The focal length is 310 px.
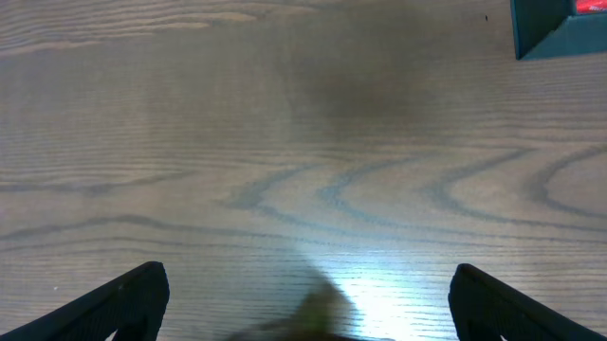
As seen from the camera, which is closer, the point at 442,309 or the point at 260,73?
the point at 442,309

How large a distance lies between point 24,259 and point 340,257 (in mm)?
405

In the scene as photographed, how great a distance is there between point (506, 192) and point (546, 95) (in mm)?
108

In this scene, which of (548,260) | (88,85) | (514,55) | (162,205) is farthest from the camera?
(88,85)

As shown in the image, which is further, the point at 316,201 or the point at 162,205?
the point at 162,205

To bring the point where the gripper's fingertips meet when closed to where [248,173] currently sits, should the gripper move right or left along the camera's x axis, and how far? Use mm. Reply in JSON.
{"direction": "left", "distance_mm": 64}

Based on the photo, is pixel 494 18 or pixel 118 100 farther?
pixel 118 100

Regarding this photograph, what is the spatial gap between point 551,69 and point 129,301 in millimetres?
400

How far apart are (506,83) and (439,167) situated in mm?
111

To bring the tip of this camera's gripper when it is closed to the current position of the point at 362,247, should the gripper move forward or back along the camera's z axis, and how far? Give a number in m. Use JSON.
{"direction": "forward", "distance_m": 0.230}

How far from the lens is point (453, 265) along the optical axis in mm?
309

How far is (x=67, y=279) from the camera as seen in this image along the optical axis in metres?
0.380

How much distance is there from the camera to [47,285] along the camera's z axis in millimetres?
384

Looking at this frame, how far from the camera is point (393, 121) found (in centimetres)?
33.2

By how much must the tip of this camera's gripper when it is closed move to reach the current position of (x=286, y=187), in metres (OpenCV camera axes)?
(-0.020, -0.016, 0.249)

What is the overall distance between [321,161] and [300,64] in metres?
0.115

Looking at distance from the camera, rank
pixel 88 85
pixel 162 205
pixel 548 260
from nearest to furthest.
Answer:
1. pixel 548 260
2. pixel 162 205
3. pixel 88 85

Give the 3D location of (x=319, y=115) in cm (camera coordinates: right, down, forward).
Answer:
(1.5, -6.3, 34.5)

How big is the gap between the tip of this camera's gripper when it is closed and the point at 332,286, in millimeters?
250

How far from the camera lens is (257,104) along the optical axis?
358 millimetres

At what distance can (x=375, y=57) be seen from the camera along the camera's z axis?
0.341 m

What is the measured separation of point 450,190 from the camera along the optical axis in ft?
1.037

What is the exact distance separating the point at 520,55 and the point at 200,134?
1.173 ft

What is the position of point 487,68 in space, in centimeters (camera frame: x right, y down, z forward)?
(19.1, -10.8, 32.0)

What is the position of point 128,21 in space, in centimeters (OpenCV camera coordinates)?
(-23.1, -19.5, 39.7)

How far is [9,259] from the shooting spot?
0.397 m

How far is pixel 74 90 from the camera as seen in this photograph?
402 millimetres
